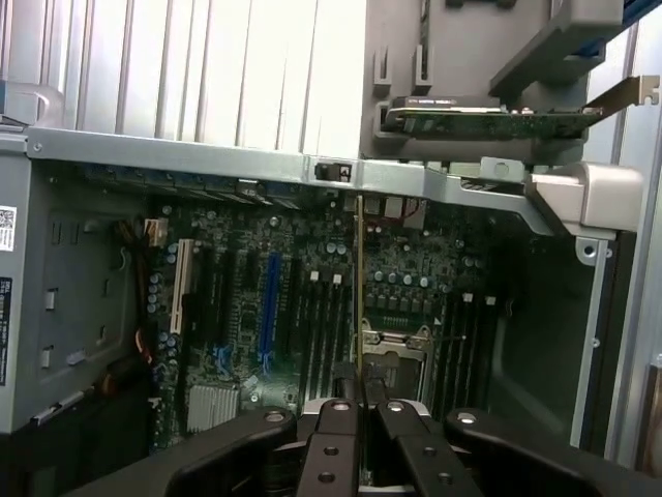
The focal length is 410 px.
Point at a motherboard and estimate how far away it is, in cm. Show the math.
Location: (251, 300)
Edges: (154, 324), (493, 311)
Apparent span = sqrt((493 - 154)^2 + (324 - 311)^2) = 339 px
Real span: about 31.3 cm
Distance = focal length * real span / apparent span = 410 * 31.3 / 339 = 37.9 cm
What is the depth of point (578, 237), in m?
0.223
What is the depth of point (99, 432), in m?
0.291
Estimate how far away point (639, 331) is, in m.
0.388
